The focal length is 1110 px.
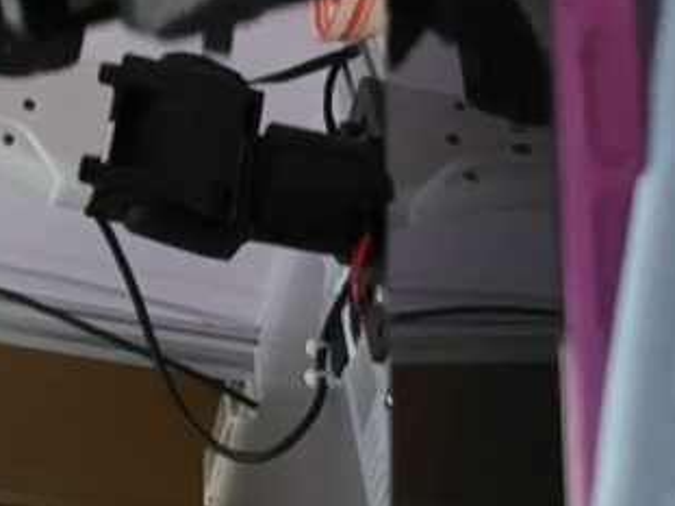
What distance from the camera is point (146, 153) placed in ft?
1.646

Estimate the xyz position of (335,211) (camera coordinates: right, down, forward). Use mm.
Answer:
(-1, -20, 545)

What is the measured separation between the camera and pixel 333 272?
659 millimetres

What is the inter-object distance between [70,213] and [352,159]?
32.9cm

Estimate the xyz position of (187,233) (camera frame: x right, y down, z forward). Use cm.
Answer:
(-7.1, -0.9, 52.2)

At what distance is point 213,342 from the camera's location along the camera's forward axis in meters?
0.861

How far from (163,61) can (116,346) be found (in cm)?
33.3

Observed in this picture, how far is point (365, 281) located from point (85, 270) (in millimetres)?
351

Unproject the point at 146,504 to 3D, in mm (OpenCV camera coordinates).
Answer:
(-290, 382, 1665)

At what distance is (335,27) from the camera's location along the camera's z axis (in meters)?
0.508

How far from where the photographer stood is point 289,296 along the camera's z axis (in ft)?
2.528

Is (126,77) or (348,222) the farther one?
(348,222)

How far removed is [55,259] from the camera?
82.5 centimetres

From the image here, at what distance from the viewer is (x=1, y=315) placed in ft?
2.690

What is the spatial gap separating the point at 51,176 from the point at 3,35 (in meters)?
0.180

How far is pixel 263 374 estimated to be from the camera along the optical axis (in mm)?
815

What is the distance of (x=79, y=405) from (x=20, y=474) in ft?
0.450

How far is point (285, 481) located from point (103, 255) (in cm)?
24.8

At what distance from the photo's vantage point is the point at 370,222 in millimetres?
547
